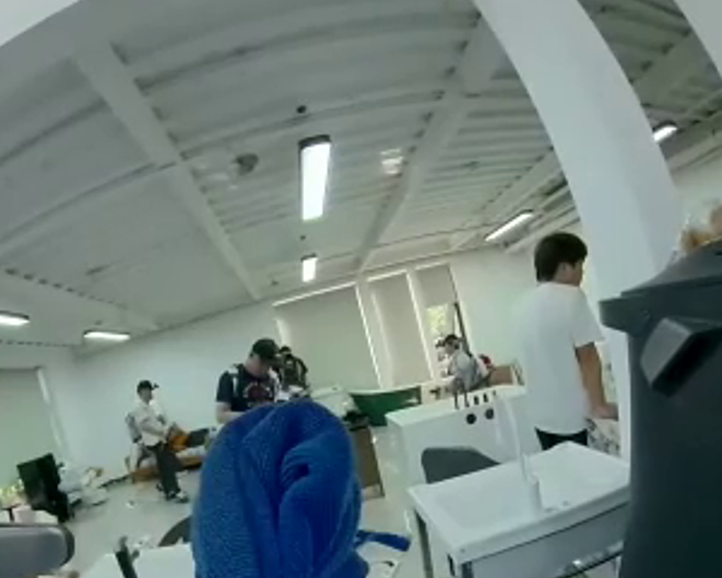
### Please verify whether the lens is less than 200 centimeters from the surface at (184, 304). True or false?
False.

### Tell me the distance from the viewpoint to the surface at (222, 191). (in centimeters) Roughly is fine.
I'd estimate 297 centimeters.

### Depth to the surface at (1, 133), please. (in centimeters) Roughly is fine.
Roughly 133 centimeters from the viewpoint.

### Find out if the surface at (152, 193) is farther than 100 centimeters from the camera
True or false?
True.

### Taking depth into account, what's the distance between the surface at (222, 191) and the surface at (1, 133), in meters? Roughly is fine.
Somewhere around 1.75 meters.

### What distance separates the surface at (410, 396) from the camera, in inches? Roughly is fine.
It's roughly 212 inches from the lens.

